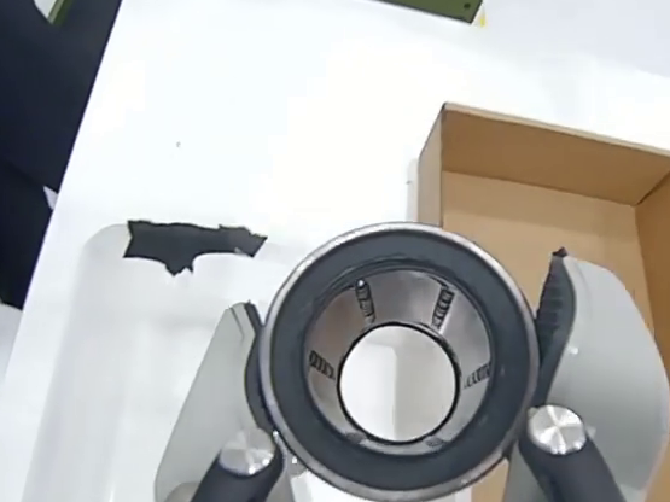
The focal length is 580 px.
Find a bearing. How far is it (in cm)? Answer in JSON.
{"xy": [290, 377], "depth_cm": 10.3}
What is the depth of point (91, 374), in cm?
34.0
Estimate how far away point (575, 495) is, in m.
0.080
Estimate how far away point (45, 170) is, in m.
0.533
